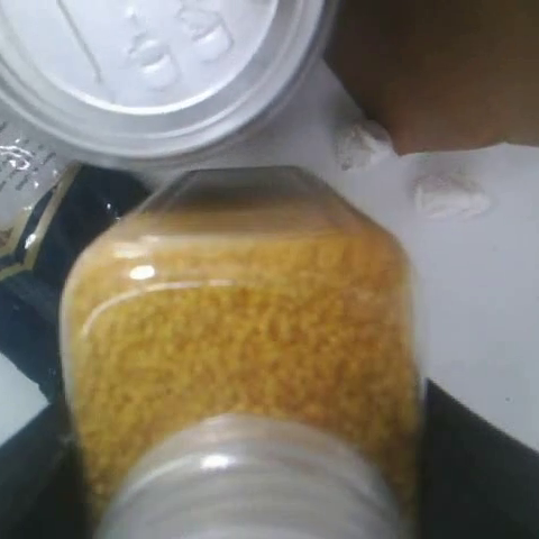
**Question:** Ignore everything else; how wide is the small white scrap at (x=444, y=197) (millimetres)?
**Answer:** 18 mm

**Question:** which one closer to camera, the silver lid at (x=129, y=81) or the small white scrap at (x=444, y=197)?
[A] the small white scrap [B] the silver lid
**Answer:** B

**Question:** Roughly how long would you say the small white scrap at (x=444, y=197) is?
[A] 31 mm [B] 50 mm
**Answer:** A

